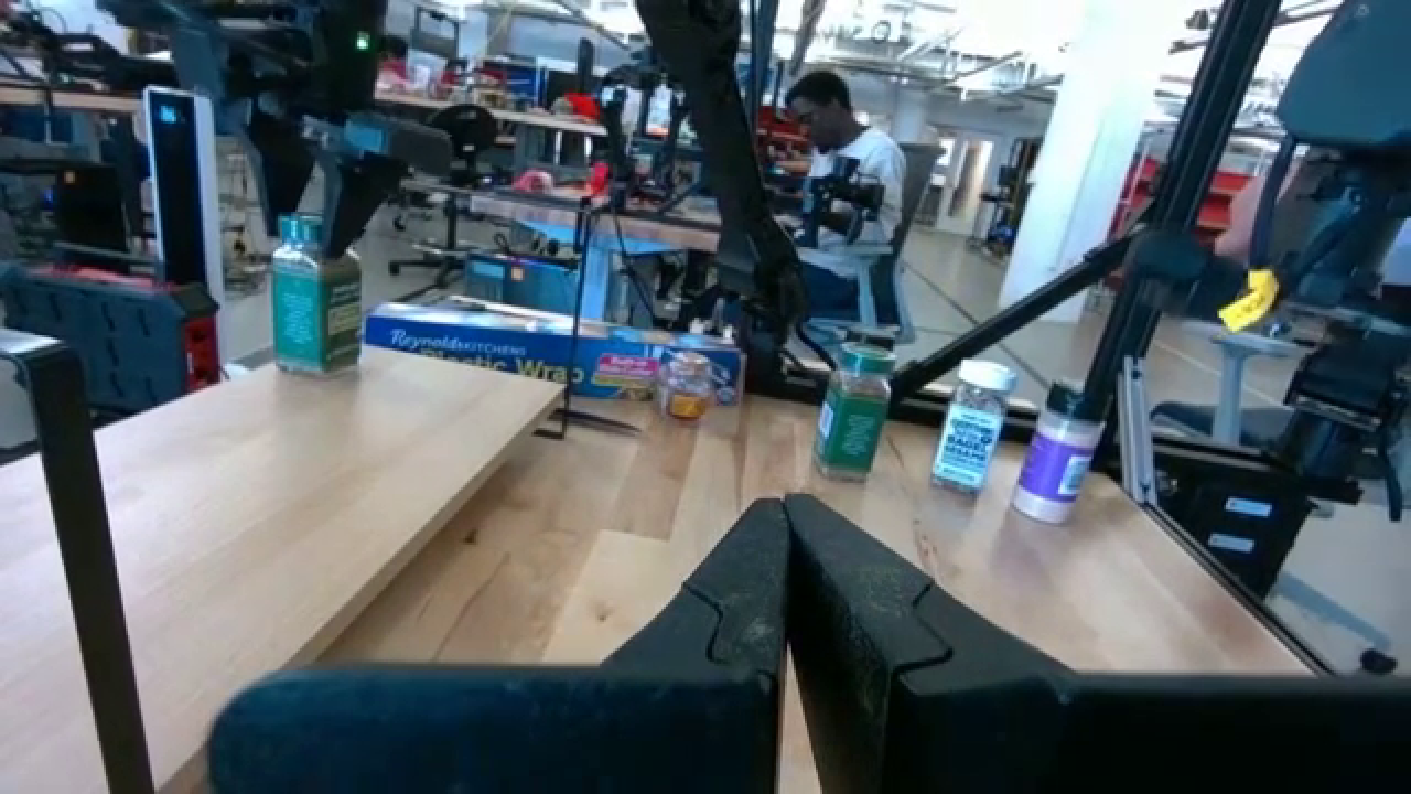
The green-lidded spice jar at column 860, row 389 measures 5 cm across.
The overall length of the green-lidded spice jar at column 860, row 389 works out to 11 cm.
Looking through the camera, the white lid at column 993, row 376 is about 58 cm away.
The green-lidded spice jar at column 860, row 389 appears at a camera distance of 57 cm.
